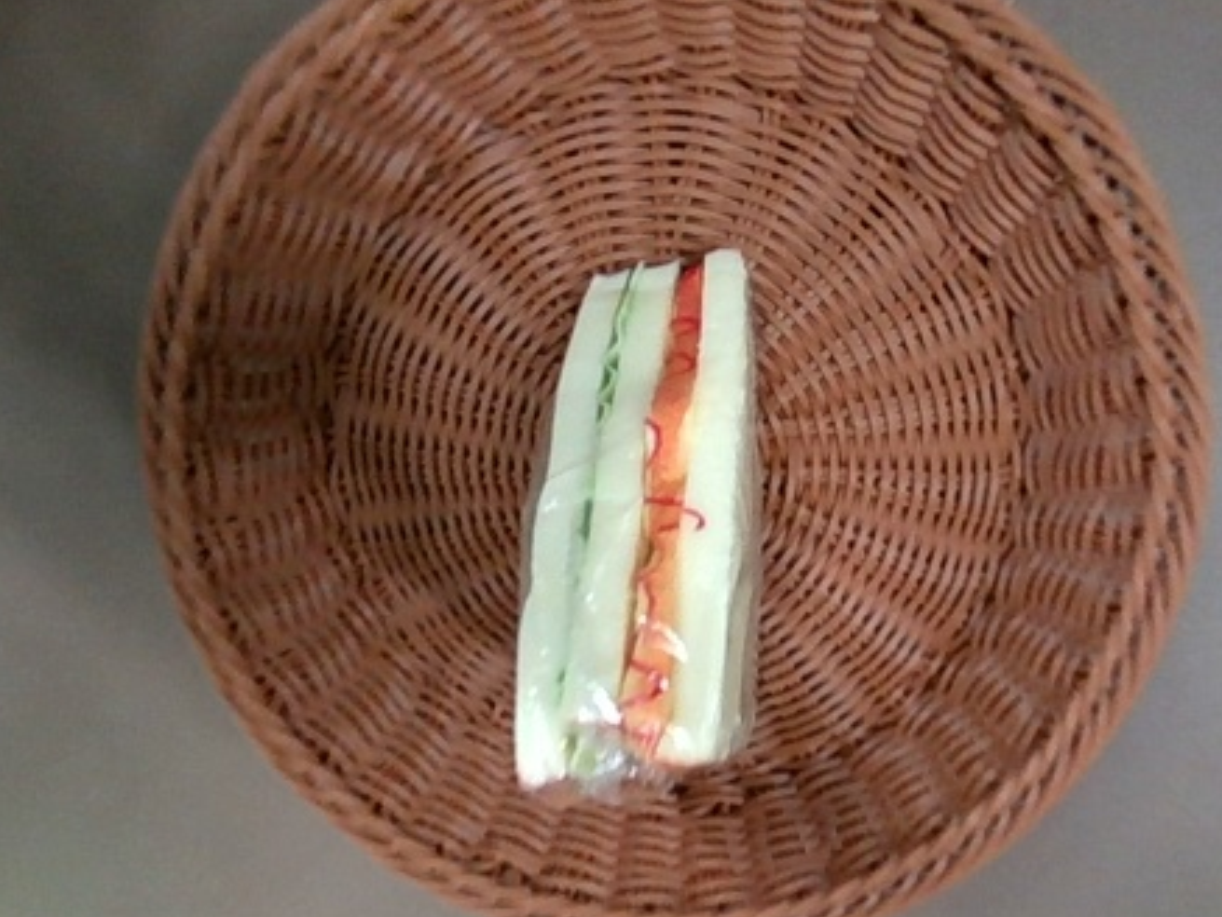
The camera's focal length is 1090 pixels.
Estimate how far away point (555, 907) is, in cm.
33.7
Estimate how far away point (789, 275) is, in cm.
31.9
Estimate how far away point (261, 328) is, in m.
0.317
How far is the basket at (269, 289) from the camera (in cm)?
30.1
